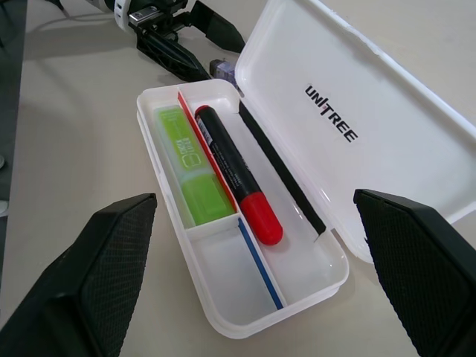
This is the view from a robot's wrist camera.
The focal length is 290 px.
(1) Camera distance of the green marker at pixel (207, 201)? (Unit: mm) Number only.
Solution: 183
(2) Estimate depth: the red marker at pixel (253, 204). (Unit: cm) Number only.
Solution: 18
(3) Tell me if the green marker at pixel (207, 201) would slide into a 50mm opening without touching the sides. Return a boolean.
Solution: True
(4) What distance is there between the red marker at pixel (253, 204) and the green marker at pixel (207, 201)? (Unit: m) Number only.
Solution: 0.03
